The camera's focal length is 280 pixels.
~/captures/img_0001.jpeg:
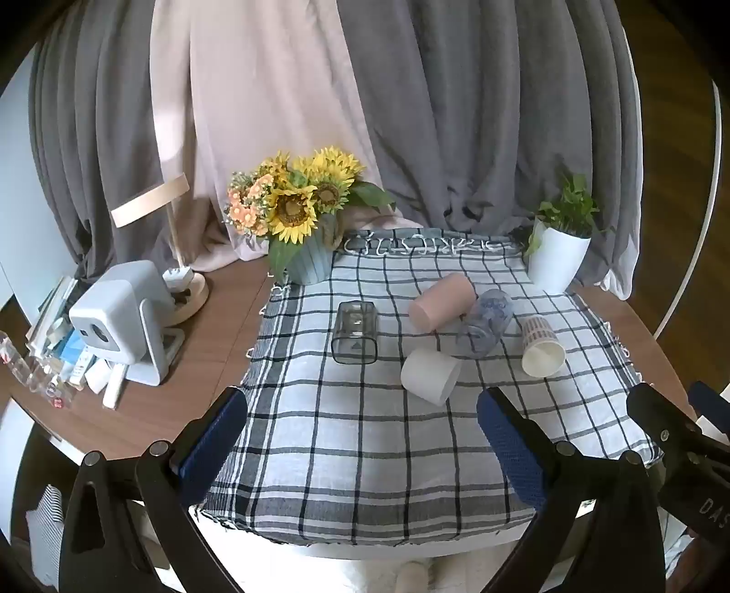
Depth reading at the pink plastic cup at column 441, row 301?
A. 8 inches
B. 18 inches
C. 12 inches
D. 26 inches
B
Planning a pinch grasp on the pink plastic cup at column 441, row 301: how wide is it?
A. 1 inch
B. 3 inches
B
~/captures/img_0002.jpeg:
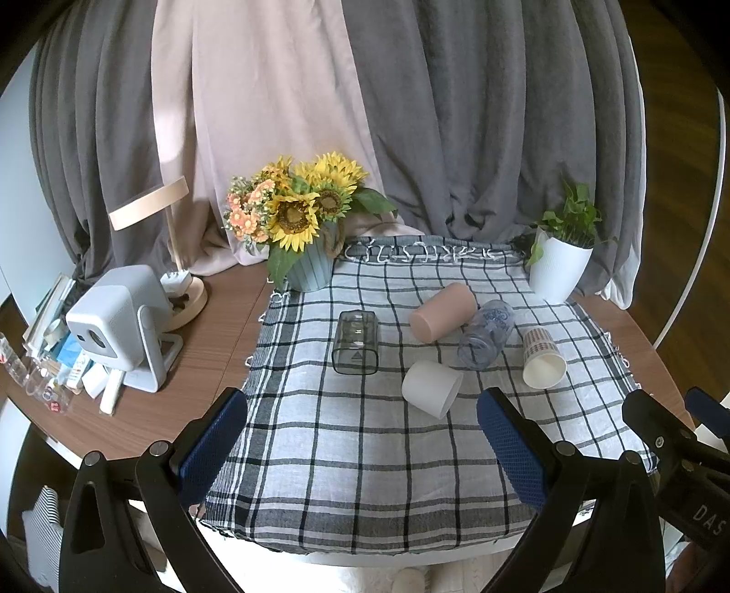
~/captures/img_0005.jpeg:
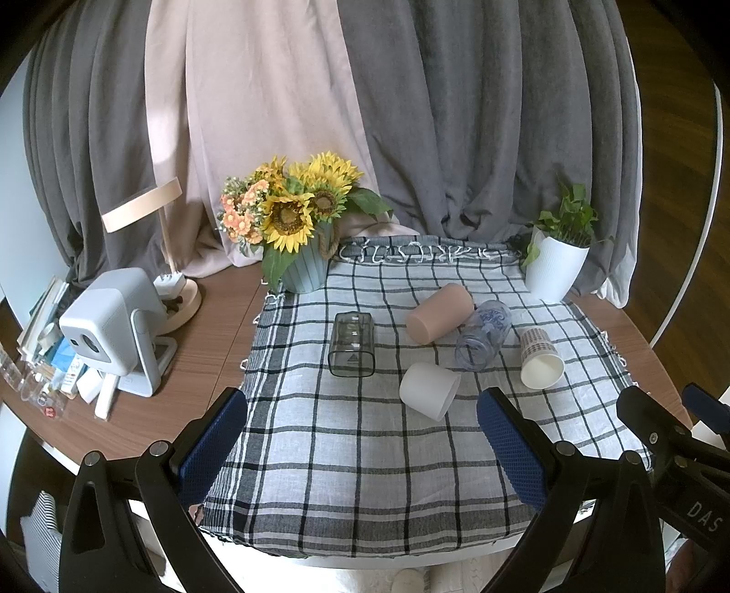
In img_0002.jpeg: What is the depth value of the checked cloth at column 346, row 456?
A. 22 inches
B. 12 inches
B
